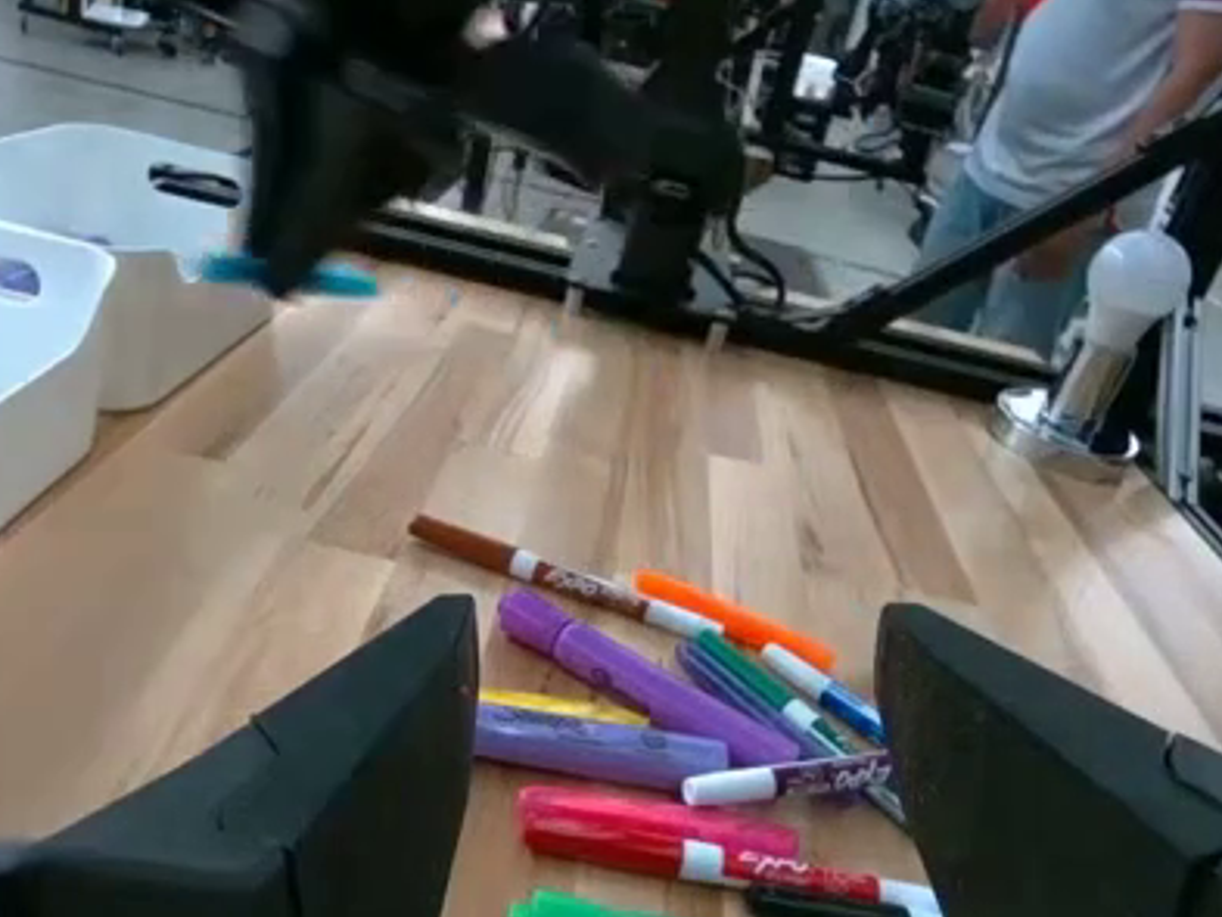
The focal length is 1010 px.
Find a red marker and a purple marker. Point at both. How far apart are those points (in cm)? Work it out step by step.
Red marker: at (638, 853), depth ≈ 28.8 cm
Purple marker: at (576, 645), depth ≈ 36.3 cm
Offset in the image plane ≈ 5.2 cm
Depth offset = 36.3 - 28.8 = 7.5 cm
Straight-line distance = √(offset in the image plane² + depth offset²) = √(5.2² + 7.5²) = 9.1 cm
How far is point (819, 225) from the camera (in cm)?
348.9
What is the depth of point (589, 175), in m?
0.313
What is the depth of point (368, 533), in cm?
42.4
